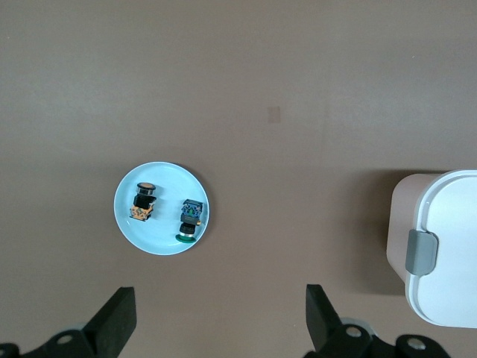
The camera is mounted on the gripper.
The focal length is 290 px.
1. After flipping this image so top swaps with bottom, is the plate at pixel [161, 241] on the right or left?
left
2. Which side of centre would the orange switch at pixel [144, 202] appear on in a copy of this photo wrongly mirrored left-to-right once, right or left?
right
